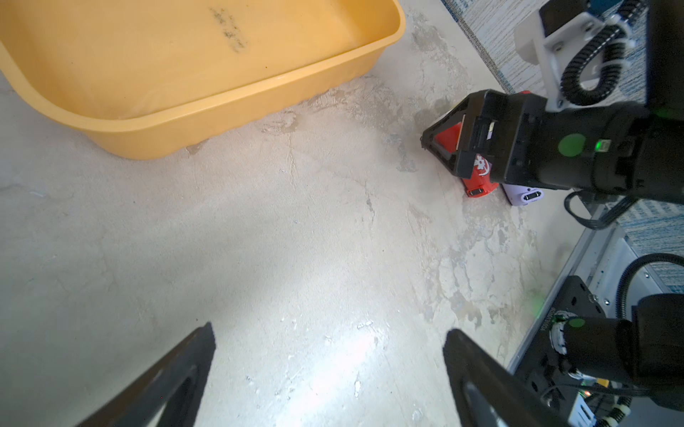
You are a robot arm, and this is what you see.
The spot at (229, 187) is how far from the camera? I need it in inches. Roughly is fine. 9 inches
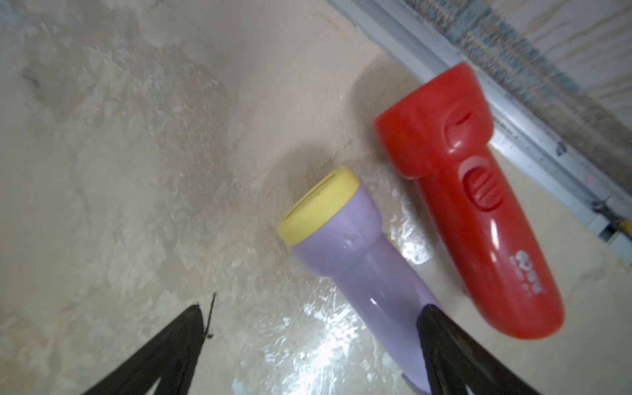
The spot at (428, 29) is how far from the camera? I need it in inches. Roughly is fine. 7 inches
